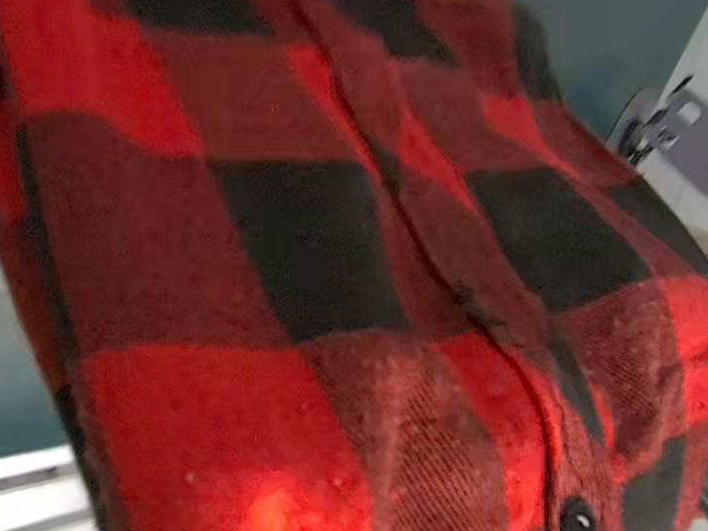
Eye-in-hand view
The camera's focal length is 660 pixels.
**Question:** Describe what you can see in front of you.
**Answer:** A red and black checked garment fills most of the view, with a seam running down it and a dark button near the bottom. Behind it is a dull grey-green background. There are pale parts at the lower left and a white and grey part with metallic-looking pieces at the right edge.

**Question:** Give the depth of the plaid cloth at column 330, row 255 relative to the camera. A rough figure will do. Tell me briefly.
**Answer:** Looks like 15 cm.

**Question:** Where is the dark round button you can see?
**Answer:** The button is on the checked garment, near the bottom of the picture.

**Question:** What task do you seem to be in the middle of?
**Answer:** I seem to be handling or getting close to a piece of clothing, though the exact task isn't clear.

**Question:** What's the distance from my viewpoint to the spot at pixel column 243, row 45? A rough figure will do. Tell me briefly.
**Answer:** I'd say 17 cm.

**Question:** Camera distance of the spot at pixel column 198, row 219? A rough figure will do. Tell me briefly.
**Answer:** Somewhere near 13 cm.

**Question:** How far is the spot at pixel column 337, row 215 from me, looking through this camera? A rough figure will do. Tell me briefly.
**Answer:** About 15 cm.

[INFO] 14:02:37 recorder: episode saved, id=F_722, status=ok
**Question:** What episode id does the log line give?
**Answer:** F_722

